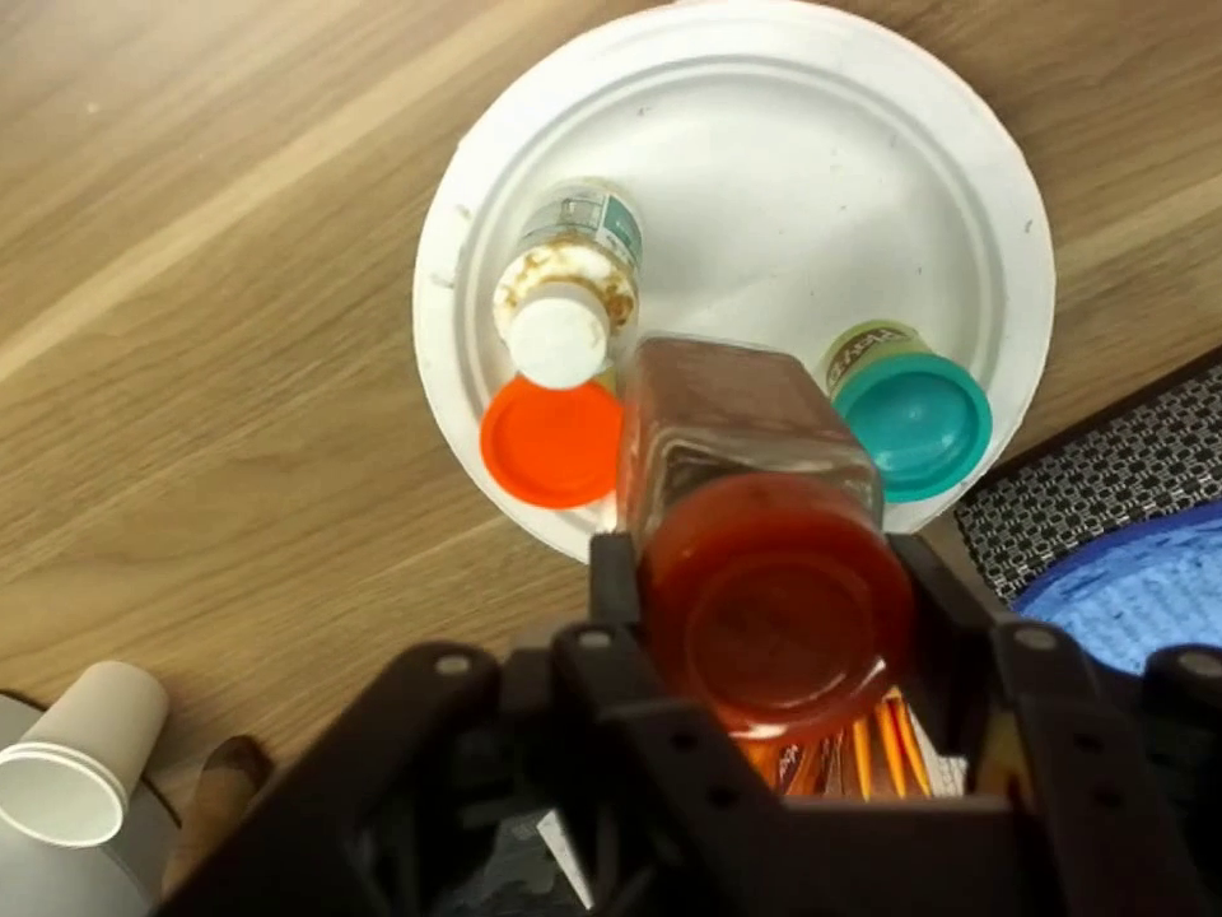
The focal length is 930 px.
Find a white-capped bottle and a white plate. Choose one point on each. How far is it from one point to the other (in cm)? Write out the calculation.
White-capped bottle: pixel (565, 291), depth ~ 24.5 cm
White plate: pixel (815, 161), depth ~ 31.0 cm
Gap in the image plane ~ 9.8 cm
Depth gap = 31.0 - 24.5 = 6.5 cm
Straight-line distance = sqrt(gap in the image plane**2 + depth gap**2) = sqrt(9.8**2 + 6.5**2) = 11.8 cm
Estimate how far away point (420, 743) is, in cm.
10.2
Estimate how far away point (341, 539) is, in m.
0.41
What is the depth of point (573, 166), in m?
0.32
